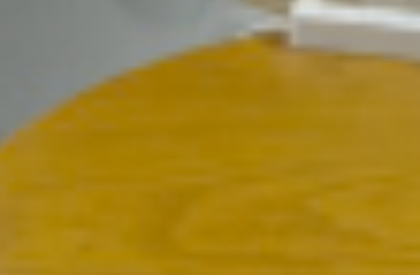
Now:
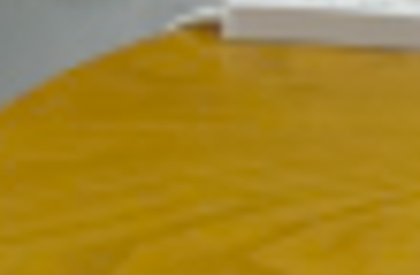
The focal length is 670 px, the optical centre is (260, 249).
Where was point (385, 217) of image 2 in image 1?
[416, 184]
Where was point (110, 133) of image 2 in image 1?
[189, 110]
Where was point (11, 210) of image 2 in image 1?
[104, 159]
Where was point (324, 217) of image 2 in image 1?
[365, 180]
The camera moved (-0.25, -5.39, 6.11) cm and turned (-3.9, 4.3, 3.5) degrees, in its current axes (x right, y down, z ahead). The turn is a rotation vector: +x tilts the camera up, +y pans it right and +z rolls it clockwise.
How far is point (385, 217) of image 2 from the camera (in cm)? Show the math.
Same point in image 1: (416, 184)
Lens distortion: small
Without the rotation = (416, 184) rotated by (3.9, -4.3, -3.5) degrees = (359, 131)
Disparity in y = 131 - 217 = -86 px
Pixels from centre = 131 - 249 = -118 px
Depth = (focal length × move down - pixels from centre × move ahead) / disparity = (670 × (-5.39) - (-118) × 6.11) / (-86) = (-3611.3 - (-720.98)) / (-86) = -2890.32 / (-86) = 33.6 cm
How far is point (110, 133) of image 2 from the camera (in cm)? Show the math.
Same point in image 1: (189, 110)
Lens distortion: small
Without the rotation = (189, 110) rotated by (3.9, -4.3, -3.5) degrees = (126, 66)
Disparity in y = 66 - 133 = -67 px
Pixels from centre = 66 - 249 = -183 px
Depth = (focal length × move down - pixels from centre × move ahead) / disparity = (670 × (-5.39) - (-183) × 6.11) / (-67) = (-3611.3 - (-1118.13)) / (-67) = -2493.17 / (-67) = 37.2 cm
